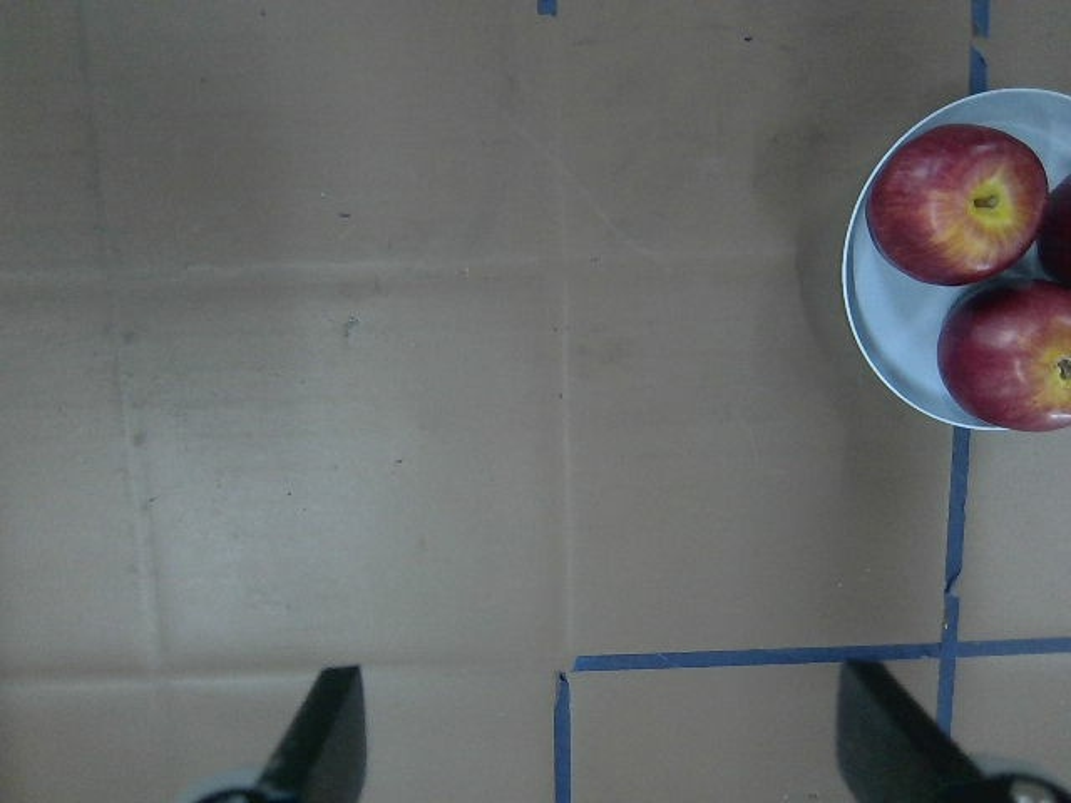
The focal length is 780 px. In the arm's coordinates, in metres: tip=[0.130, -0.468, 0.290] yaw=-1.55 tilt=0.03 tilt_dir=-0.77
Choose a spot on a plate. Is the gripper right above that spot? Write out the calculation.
Plate: at (894, 310)
Spot straight below the gripper: (552, 461)
Offset right in the picture ≈ 0.197 m
Offset up in the picture ≈ 0.083 m
Picture right, in the arm's axes = (cos(yaw), sin(yaw)) = (cos(-1.55), sin(-1.55)) = (0.021, -1.000)
Picture up, in the arm's axes = (-sin(yaw), cos(yaw)) = (1.000, 0.021)
Move = offset right × picture right + offset up × picture up = 0.197 × (0.021, -1.000) + 0.083 × (1.000, 0.021) = (0.087, -0.195) m
Target = tip + move = (0.130, -0.468) + (0.087, -0.195) = (0.217, -0.663) m
Length of the move = √(0.087² + (-0.195)²) = 0.214 m
Lined up (within 0.02 m)? 0.214 ≥ 0.02, so no
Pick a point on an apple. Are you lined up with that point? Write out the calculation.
Apple: at (958, 199)
Spot straight below the gripper: (552, 461)
Offset right in the picture ≈ 0.194 m
Offset up in the picture ≈ 0.133 m
Picture right, in the arm's axes = (cos(yaw), sin(yaw)) = (cos(-1.55), sin(-1.55)) = (0.021, -1.000)
Picture up, in the arm's axes = (-sin(yaw), cos(yaw)) = (1.000, 0.021)
Move = offset right × picture right + offset up × picture up = 0.194 × (0.021, -1.000) + 0.133 × (1.000, 0.021) = (0.137, -0.191) m
Target = tip + move = (0.130, -0.468) + (0.137, -0.191) = (0.267, -0.659) m
Length of the move = √(0.137² + (-0.191)²) = 0.235 m
Lined up (within 0.02 m)? 0.235 ≥ 0.02, so no
